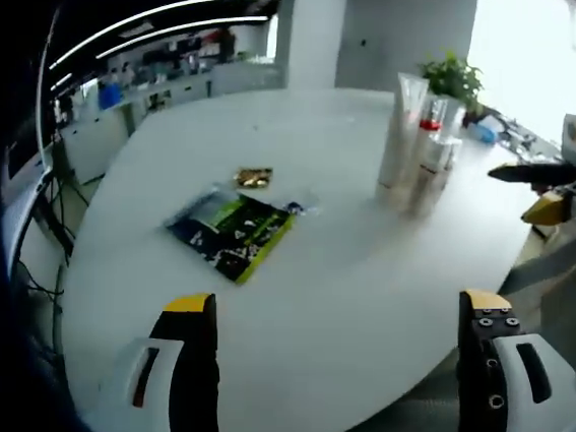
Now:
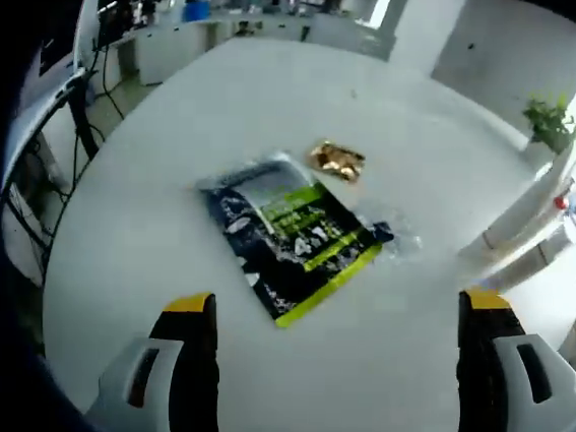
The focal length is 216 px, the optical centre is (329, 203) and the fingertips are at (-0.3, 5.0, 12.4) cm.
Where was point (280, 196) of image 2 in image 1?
[218, 211]
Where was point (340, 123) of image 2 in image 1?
[250, 152]
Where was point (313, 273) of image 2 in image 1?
[251, 246]
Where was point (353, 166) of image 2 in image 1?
[264, 178]
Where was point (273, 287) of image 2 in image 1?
[228, 261]
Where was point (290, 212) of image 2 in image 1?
[227, 218]
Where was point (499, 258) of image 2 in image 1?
[402, 191]
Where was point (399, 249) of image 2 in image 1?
[310, 214]
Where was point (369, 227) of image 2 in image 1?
[283, 208]
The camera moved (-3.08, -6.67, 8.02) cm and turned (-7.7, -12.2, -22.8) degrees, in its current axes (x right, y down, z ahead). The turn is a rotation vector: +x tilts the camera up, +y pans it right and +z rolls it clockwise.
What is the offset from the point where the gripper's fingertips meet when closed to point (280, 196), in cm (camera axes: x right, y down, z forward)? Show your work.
Match in image 1: (218, 211)
Lens distortion: too large to triangulate
Depth ≈ 20.4 cm
Right of the camera = (x − centre x) × depth / focal length = (280 − 329) × 20.4 / 216 = -4.6 cm
Down from the camera = (y − centre y) × depth / focal length = (196 − 203) × 20.4 / 216 = -0.7 cm
Offset = (right, down, depth) − fingertips = (-4.6, -0.7, 20.4) − (-0.3, 5.0, 12.4) = (-4.3, -5.7, 8.0) cm
Is that point where the fingertips would close? no
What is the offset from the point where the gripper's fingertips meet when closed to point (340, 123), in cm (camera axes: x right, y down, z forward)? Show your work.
Match in image 1: (250, 152)
Lens distortion: too large to triangulate
Depth ≈ 32.5 cm
Right of the camera ≈ 1.8 cm
Down from the camera ≈ -12.6 cm
Offset = (right, down, depth) − fingertips = (1.8, -12.6, 32.5) − (-0.3, 5.0, 12.4) = (2.1, -17.6, 20.1) cm
Is that point where the fingertips would close? no
